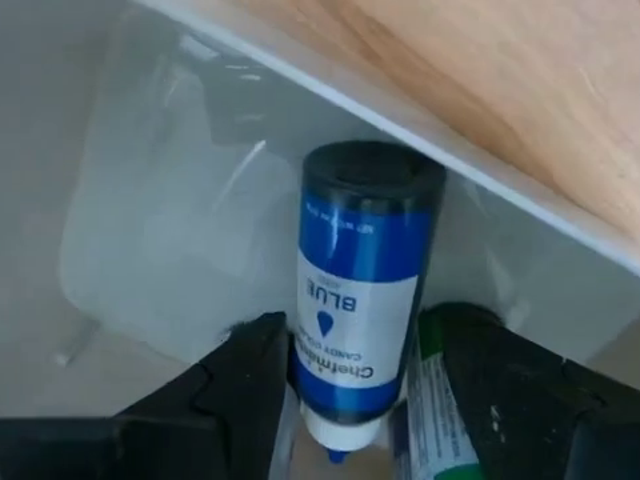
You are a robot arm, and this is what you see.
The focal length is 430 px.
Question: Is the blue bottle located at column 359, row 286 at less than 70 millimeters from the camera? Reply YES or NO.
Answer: NO

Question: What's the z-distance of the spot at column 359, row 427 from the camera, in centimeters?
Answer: 10.2

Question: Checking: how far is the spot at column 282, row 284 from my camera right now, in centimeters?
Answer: 15.1

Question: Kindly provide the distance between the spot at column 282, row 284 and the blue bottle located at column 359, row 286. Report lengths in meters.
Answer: 0.066

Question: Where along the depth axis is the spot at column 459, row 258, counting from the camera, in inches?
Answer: 5.3

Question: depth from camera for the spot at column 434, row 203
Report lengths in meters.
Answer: 0.092

